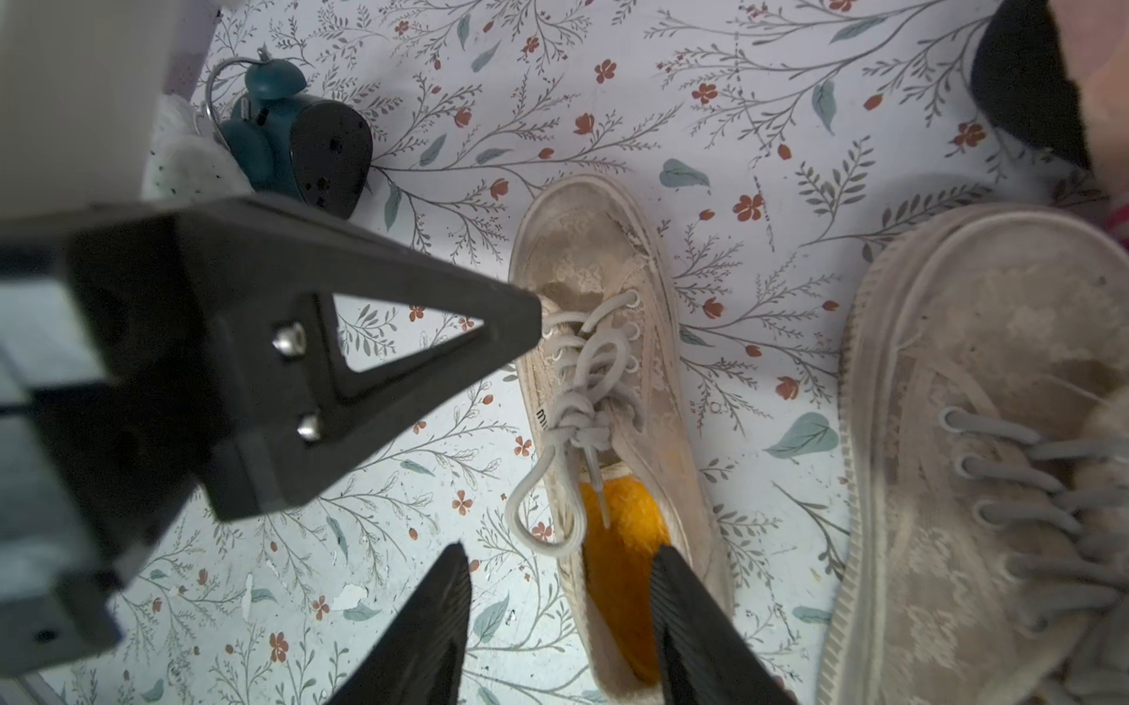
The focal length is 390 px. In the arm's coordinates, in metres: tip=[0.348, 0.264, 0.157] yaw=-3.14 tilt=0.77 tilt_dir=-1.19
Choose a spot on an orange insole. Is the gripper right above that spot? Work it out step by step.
Orange insole: pixel (617, 536)
Where the gripper would land: (626, 518)
Error right in the image ≈ -0.004 m
Error up in the image ≈ -0.007 m
Image right, in the arm's axes = (cos(yaw), sin(yaw)) = (cos(-3.14), sin(-3.14)) = (-1.000, -0.002)
Image up, in the arm's axes = (-sin(yaw), cos(yaw)) = (0.002, -1.000)
Move = error right × image right + error up × image up = -0.004 × (-1.000, -0.002) + (-0.007) × (0.002, -1.000) = (0.004, 0.007) m
Target = tip + move = (0.348, 0.264) + (0.004, 0.007) = (0.352, 0.271) m
Distance to move = √(0.004² + 0.007²) = 0.008 m
Lined up (within 0.02 m)? 0.008 < 0.02, so yes
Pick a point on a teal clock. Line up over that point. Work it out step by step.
Teal clock: pixel (268, 140)
Where the gripper would land: (626, 518)
Error right in the image ≈ -0.233 m
Error up in the image ≈ 0.216 m
Image right, in the arm's axes = (cos(yaw), sin(yaw)) = (cos(-3.14), sin(-3.14)) = (-1.000, -0.002)
Image up, in the arm's axes = (-sin(yaw), cos(yaw)) = (0.002, -1.000)
Move = error right × image right + error up × image up = -0.233 × (-1.000, -0.002) + 0.216 × (0.002, -1.000) = (0.233, -0.216) m
Target = tip + move = (0.348, 0.264) + (0.233, -0.216) = (0.581, 0.048) m
Distance to move = √(0.233² + (-0.216)²) = 0.318 m
Lined up already (within 0.02 m)? 0.318 ≥ 0.02, so no
